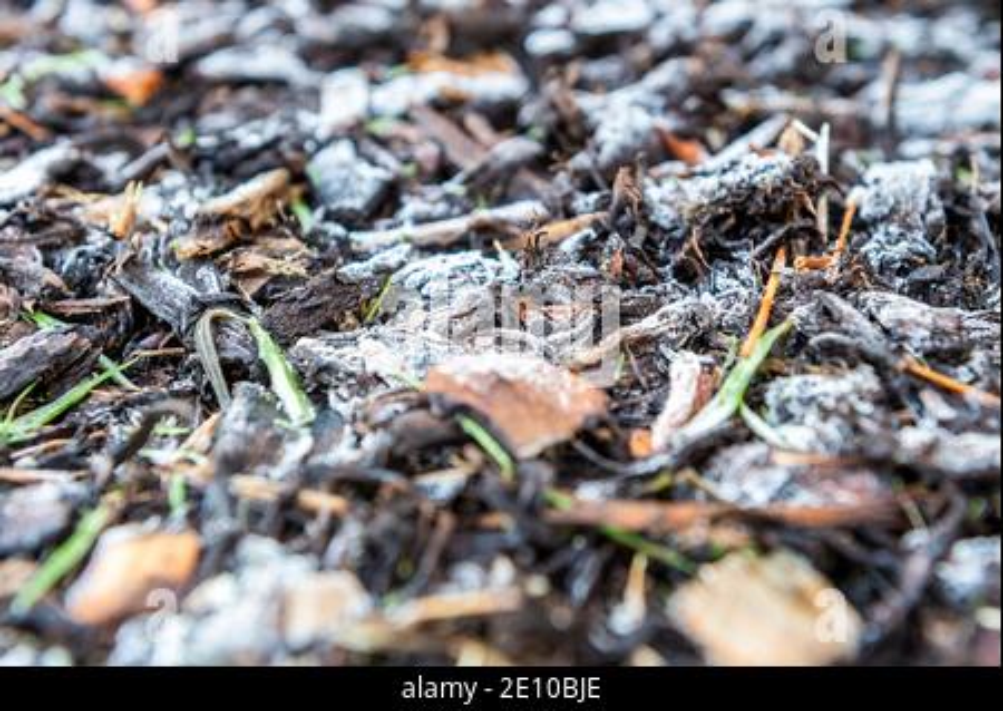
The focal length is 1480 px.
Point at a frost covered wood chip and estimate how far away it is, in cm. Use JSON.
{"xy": [767, 614], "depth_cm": 23.2}
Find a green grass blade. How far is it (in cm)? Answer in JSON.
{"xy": [734, 386], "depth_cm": 27.0}
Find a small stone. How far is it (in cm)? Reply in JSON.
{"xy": [348, 181], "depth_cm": 36.1}
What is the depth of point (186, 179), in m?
0.365
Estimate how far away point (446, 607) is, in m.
0.233
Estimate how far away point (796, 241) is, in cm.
32.2
